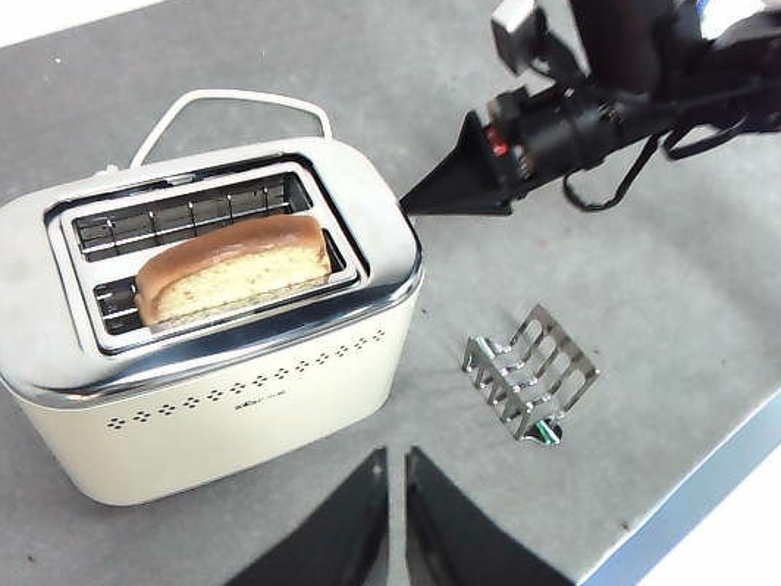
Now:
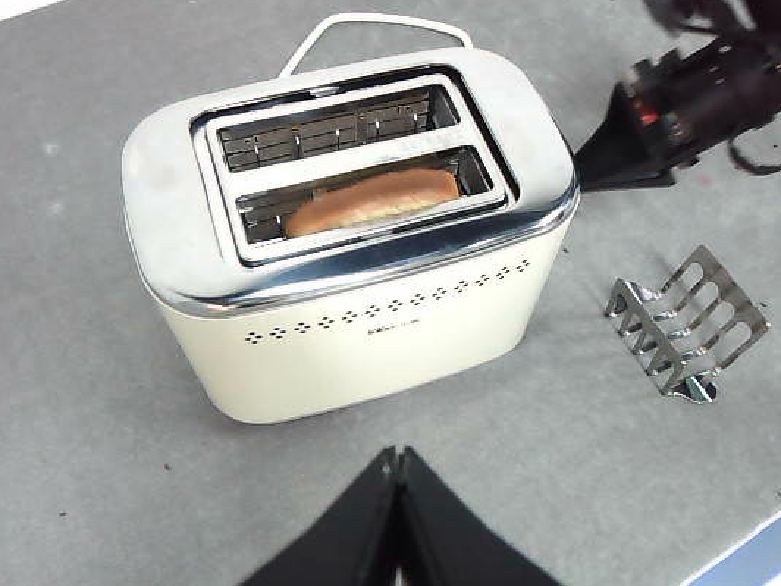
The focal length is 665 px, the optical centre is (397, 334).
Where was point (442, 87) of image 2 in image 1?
[295, 174]
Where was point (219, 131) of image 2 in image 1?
[75, 220]
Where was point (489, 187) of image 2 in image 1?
[343, 266]
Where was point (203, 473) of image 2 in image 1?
[70, 562]
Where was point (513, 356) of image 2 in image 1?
[380, 414]
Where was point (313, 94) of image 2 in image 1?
[170, 182]
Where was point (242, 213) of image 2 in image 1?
[101, 300]
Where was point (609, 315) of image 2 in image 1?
[466, 369]
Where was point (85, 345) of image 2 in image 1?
out of view
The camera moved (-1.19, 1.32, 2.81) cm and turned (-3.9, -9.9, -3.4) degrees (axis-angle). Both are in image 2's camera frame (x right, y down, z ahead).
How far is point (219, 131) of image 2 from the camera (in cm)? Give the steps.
Match in image 1: (75, 220)
Lens distortion: small
With the camera's turn undone = (75, 220) rotated by (3.9, 9.9, 3.4) degrees = (212, 167)
Disparity in y = 167 - 131 = 36 px
Pixels from centre = 167 - 334 = -167 px
Depth = (focal length * move down - pixels from centre * move ahead) / disparity = (665 * 1.32 - (-167) * 2.81) / 36 = (877.8 - (-469.27)) / 36 = 1347.07 / 36 = 37.4 cm
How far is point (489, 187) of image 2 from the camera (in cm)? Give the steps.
Match in image 1: (343, 266)
Lens distortion: small
With the camera's turn undone = (343, 266) rotated by (3.9, 9.9, 3.4) degrees = (464, 220)
Disparity in y = 220 - 187 = 33 px
Pixels from centre = 220 - 334 = -114 px
Depth = (focal length * move down - pixels from centre * move ahead) / disparity = (665 * 1.32 - (-114) * 2.81) / 33 = (877.8 - (-320.34)) / 33 = 1198.14 / 33 = 36.3 cm
